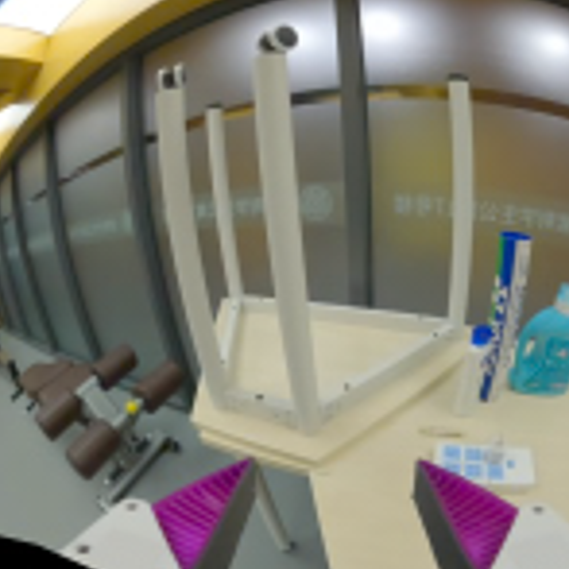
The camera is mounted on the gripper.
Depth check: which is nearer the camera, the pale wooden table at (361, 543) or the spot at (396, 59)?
pale wooden table at (361, 543)

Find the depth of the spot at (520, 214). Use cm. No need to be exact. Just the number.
84

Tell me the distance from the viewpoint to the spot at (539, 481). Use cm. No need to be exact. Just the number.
41

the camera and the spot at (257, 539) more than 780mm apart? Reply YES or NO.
YES.

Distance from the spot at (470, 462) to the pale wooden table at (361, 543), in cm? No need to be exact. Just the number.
25

